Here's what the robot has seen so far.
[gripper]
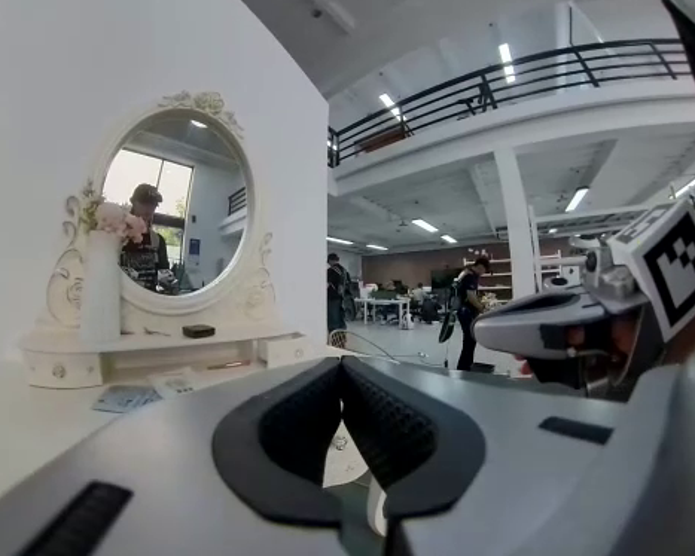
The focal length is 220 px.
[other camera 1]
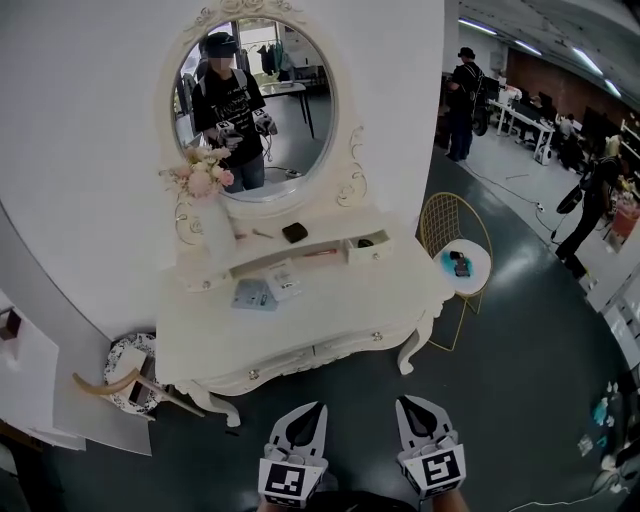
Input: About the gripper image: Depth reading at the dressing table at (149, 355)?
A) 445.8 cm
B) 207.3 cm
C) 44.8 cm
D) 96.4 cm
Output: C) 44.8 cm
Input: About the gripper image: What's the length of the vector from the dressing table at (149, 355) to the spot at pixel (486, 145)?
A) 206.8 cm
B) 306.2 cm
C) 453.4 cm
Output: B) 306.2 cm
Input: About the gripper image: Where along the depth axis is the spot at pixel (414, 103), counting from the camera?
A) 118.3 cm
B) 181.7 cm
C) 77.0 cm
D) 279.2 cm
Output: D) 279.2 cm
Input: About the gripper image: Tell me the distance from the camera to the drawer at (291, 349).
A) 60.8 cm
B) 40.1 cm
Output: A) 60.8 cm
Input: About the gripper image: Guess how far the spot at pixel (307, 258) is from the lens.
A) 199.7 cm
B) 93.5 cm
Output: B) 93.5 cm
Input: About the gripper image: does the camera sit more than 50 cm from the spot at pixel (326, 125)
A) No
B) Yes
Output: B) Yes
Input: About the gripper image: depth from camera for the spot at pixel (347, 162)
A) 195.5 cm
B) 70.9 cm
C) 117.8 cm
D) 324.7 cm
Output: D) 324.7 cm
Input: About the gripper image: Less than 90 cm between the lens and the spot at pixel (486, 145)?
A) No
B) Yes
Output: A) No
